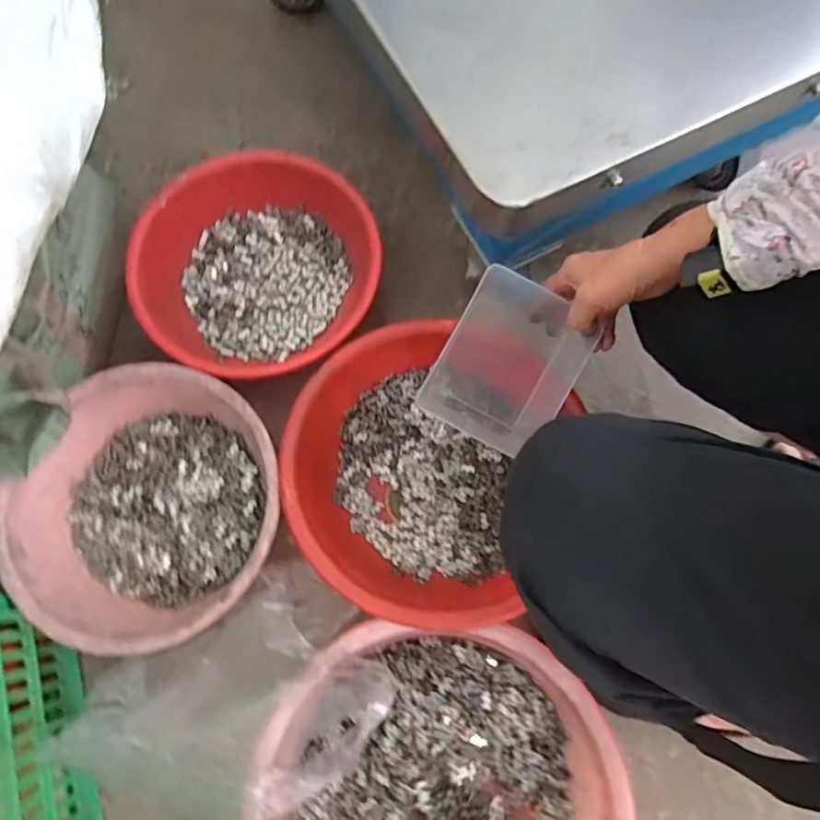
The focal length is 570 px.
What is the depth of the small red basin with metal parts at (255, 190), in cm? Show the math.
Endpoints: (124, 265), (383, 264)
Actual size ≈ 33.3 cm
Apparent size = sqrt((383 - 124)^2 + (265 - 264)^2) = 259 px
Distance = focal length * actual size / apparent size = 570 * 33.3 / 259 = 73.3 cm
